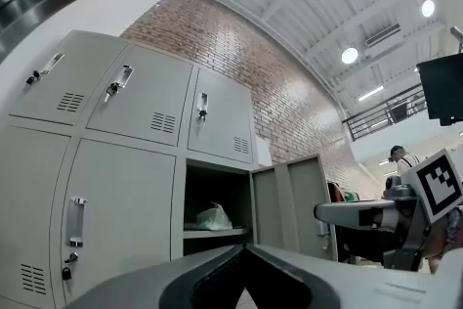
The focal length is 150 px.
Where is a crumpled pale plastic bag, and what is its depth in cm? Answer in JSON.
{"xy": [214, 216], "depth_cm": 47.7}
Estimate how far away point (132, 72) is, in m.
0.360
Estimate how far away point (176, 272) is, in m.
0.066
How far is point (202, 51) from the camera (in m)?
1.170
